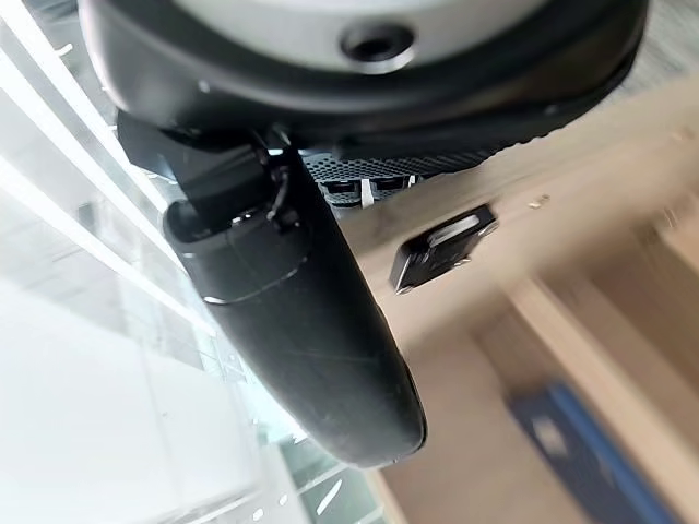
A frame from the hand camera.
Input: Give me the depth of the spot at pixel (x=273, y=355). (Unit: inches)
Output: Estimated at 2.7 in.
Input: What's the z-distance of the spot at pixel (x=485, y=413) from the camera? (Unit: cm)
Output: Somewhere near 52.1 cm.
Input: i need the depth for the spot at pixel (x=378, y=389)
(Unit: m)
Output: 0.079 m.
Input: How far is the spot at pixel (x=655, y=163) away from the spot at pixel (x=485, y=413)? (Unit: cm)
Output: My estimate is 44.2 cm.
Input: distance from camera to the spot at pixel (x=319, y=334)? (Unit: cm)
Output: 6.7 cm, roughly.
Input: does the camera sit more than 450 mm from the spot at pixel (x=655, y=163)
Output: No.
